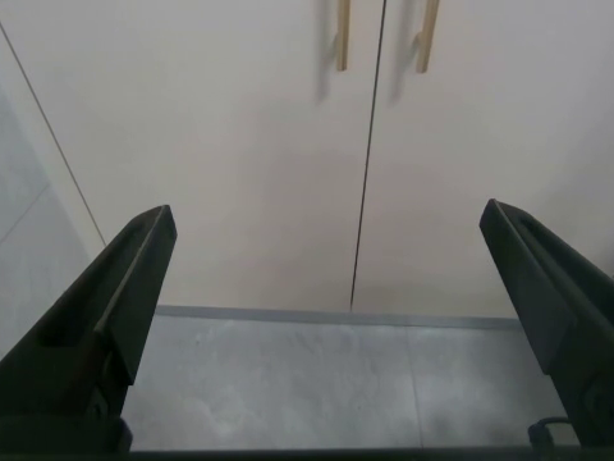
**Question:** does the spot at pixel [375, 22] exceed 25 cm in distance from the camera
**Answer:** yes

**Question:** Work out which of the spot at pixel [236, 283] and the spot at pixel [409, 113] is closer to the camera. Answer in a sentence.
**Answer:** From the camera's viewpoint, the closer of the spot at pixel [236, 283] and the spot at pixel [409, 113] is the spot at pixel [409, 113].

**Question:** Compute the depth of the spot at pixel [486, 428] in camera coordinates. Report lengths in centimeters. Answer in a sentence.
**Answer:** Seen from the camera, the spot at pixel [486, 428] lies at a depth of 69.5 cm.

